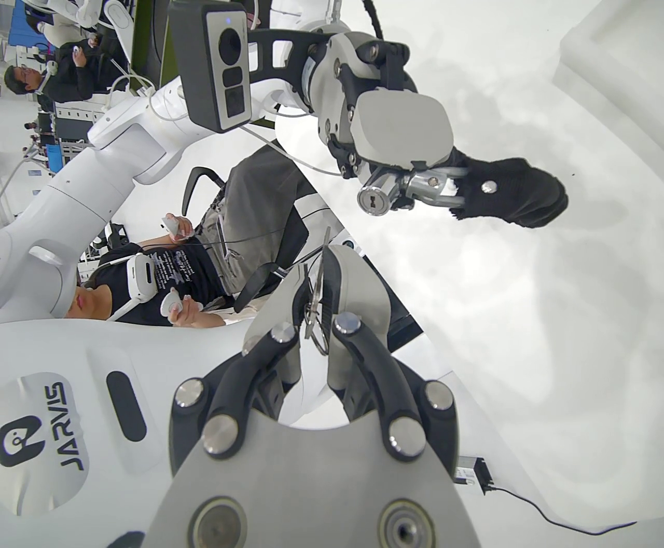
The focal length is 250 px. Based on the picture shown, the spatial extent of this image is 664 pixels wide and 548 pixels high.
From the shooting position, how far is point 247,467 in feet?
0.178

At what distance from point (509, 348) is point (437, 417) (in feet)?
1.315

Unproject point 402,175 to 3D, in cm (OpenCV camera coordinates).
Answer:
(4.2, -4.8, 13.2)

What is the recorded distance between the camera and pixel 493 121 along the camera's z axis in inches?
12.84

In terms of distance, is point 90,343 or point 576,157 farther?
point 576,157

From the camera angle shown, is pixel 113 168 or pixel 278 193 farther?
pixel 278 193

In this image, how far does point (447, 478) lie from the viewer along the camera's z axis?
52mm

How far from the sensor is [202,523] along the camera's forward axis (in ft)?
0.149

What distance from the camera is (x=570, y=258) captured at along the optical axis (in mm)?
298

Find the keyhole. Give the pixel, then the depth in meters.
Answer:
(373, 199), 0.130 meters

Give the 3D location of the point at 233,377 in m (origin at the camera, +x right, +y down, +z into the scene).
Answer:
(-0.026, 0.032, 0.069)

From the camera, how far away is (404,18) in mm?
371

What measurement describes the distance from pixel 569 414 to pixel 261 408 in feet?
1.568

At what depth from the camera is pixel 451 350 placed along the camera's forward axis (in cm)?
42.3

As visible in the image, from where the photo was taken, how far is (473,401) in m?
1.012

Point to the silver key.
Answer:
[318, 291]

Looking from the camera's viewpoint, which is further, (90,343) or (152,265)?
(152,265)

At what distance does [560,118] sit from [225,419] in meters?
0.446

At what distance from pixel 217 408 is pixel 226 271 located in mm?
907
